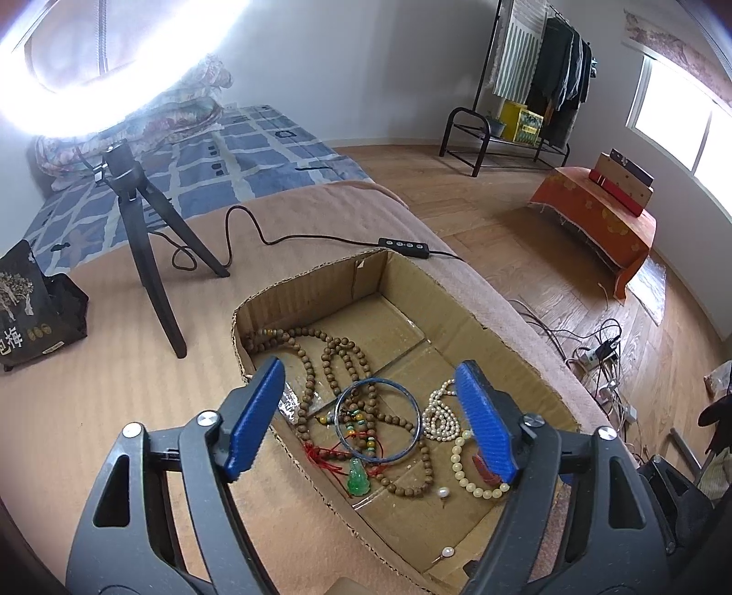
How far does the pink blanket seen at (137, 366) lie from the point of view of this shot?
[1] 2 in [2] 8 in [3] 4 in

2

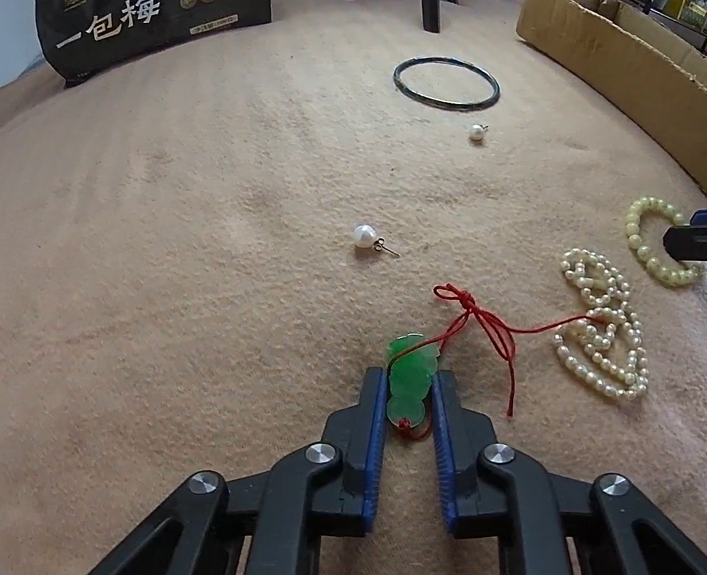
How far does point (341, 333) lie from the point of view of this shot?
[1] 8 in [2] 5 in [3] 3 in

2

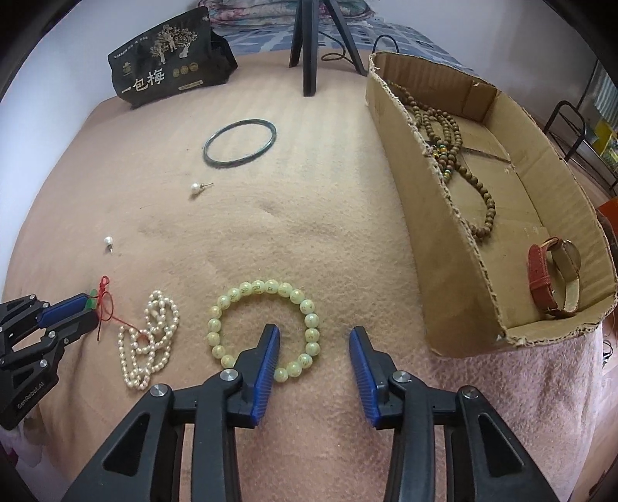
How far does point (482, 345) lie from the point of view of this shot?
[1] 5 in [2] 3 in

2

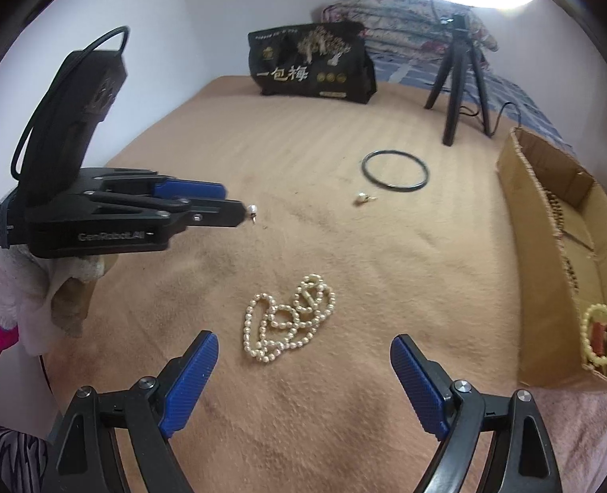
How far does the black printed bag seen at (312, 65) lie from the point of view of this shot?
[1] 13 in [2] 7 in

1

